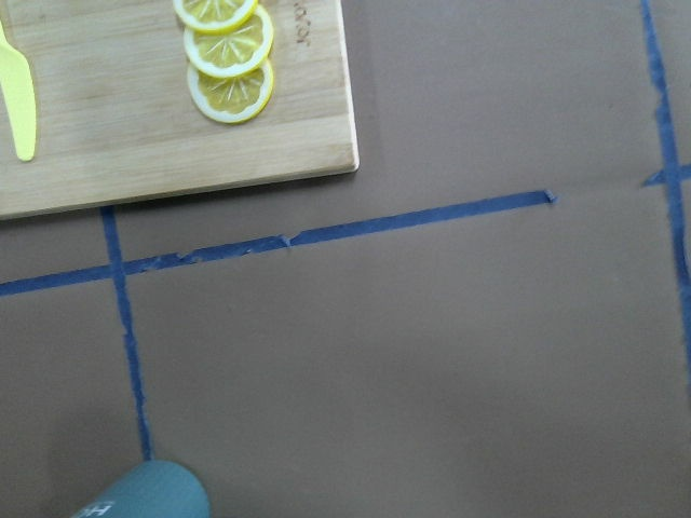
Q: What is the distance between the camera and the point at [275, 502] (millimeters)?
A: About 369 millimeters.
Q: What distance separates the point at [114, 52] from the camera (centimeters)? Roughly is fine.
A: About 35 centimeters.
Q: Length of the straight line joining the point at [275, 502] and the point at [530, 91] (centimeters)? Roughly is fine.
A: About 35 centimeters.
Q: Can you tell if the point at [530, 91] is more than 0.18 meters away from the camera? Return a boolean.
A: True
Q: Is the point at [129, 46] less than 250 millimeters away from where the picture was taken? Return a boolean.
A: False
